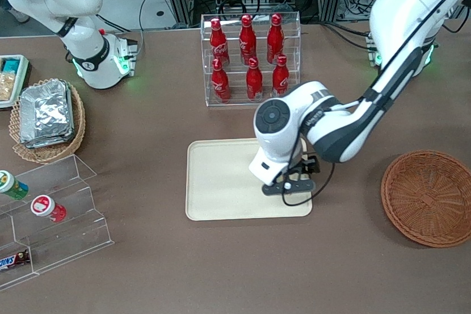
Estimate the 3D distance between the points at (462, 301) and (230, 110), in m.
0.87
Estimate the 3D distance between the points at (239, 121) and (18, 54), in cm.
83.7
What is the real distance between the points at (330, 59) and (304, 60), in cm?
9.2
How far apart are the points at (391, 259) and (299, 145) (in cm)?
48.6
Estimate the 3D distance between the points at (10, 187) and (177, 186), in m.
0.43
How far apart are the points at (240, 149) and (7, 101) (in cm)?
78.3
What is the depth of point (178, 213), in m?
1.12
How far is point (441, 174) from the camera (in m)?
1.11
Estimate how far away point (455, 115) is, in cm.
119.7
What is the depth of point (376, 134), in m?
1.19
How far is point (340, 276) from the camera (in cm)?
102.7
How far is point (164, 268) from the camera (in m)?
1.05
